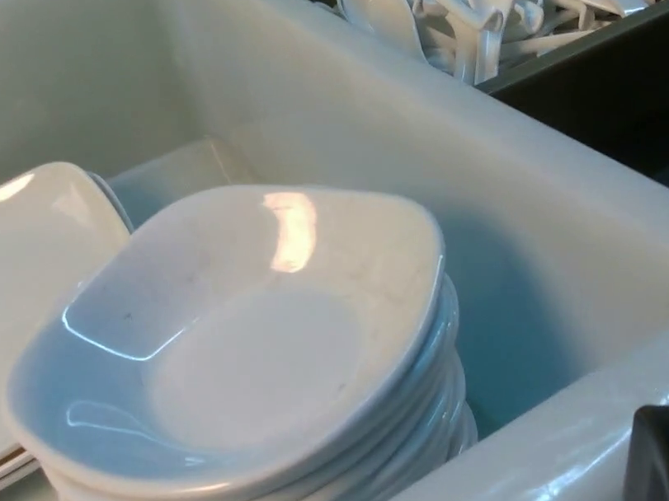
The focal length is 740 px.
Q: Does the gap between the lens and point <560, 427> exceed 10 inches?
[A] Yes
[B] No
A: B
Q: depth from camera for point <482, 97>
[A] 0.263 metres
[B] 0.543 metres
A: A
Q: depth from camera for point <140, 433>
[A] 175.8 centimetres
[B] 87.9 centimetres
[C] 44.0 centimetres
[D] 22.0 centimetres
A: D
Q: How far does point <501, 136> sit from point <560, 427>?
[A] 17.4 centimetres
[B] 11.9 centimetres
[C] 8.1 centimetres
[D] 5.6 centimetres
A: B
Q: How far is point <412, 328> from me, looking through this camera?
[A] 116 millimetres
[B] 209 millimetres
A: B
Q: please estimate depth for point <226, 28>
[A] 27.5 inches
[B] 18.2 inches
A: B
